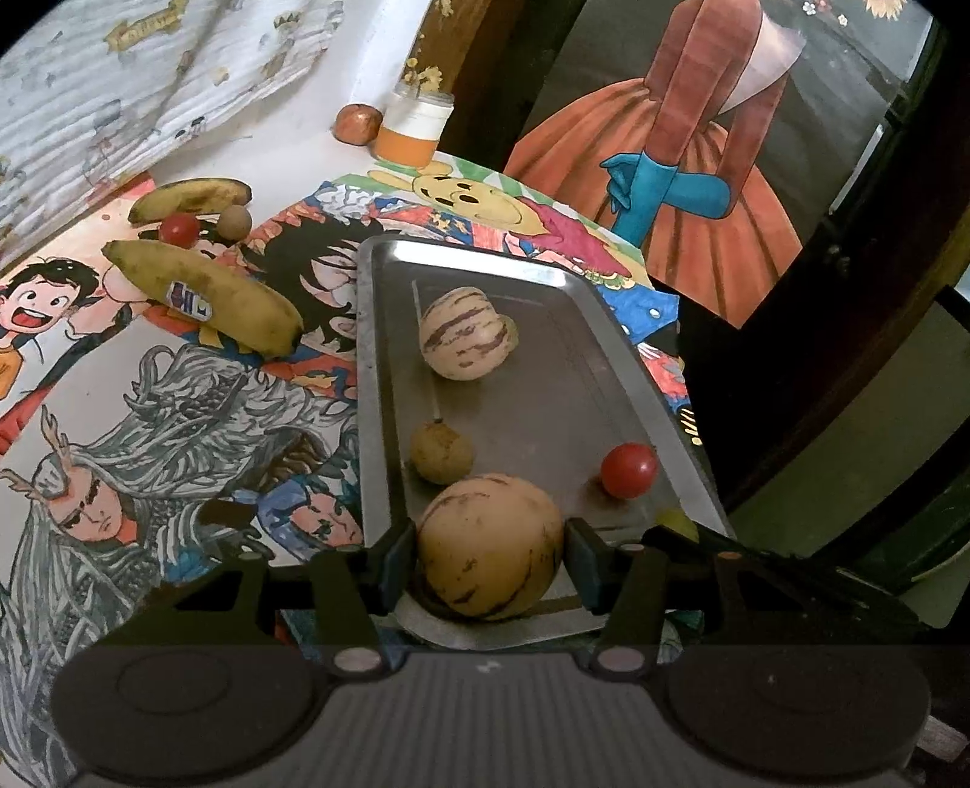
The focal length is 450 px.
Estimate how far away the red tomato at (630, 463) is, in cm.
24.4
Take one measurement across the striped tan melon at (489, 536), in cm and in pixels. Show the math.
Physical size ≈ 5.1 cm
Opposite edges: (488, 622), (490, 473)
Size in the image = √((490 − 488)² + (622 − 473)²) = 149 px
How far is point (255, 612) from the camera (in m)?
0.07
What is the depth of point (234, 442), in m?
0.17
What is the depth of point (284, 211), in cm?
32.5
